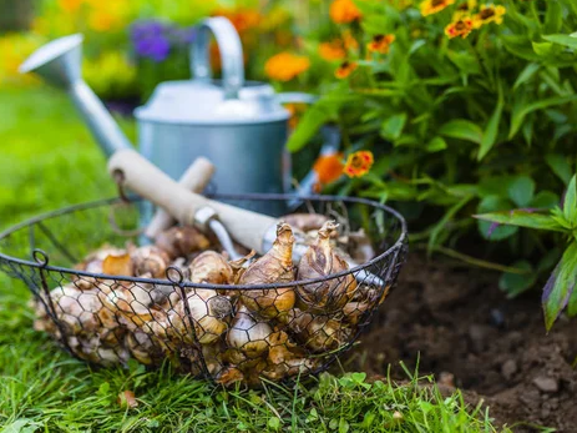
I'd like the distance from the camera to the wire mesh basket. Answer in millimetres. Tell me briefly.
Maybe 878 mm.

Determine the physical width of the metal watering can. Answer in millimetres. Answer in a sentence.
I'd say 183 mm.

how far the metal watering can near (x=197, y=117) from the wire mesh basket near (x=198, y=292)
Answer in millimetres. Tell me briefly.
Best guess: 317 mm.

How long do you think the metal watering can is, in millimetres? Tell me briefly.
Maybe 355 mm.

